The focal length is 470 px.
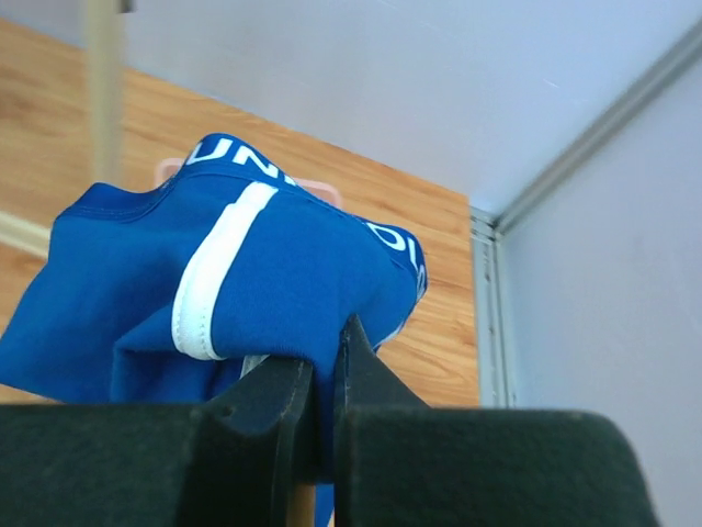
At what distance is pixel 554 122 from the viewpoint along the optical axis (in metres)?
0.679

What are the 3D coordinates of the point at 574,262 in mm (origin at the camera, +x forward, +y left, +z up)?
(658, -313, 1)

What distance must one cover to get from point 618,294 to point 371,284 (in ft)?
1.771

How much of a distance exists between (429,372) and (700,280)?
310 mm

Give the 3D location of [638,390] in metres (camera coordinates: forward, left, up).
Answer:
(0.506, -0.312, -0.137)

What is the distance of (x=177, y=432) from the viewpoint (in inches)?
1.27

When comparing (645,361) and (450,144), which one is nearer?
(645,361)

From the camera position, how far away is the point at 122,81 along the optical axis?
1.003 ft

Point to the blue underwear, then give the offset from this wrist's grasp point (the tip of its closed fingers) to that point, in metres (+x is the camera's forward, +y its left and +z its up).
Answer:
(219, 275), offset (-0.040, 0.024, 0.016)

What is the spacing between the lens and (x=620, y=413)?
51.8cm

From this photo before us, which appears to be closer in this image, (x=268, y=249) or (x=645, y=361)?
(x=268, y=249)

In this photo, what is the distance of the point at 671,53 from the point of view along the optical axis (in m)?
0.575

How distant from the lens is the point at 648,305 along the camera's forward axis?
0.527m

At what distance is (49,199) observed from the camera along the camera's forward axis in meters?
0.525

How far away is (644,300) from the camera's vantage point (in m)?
0.533

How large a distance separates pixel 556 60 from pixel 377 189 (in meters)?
0.299

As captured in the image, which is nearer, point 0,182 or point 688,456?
point 688,456

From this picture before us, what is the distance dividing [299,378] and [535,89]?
0.664m
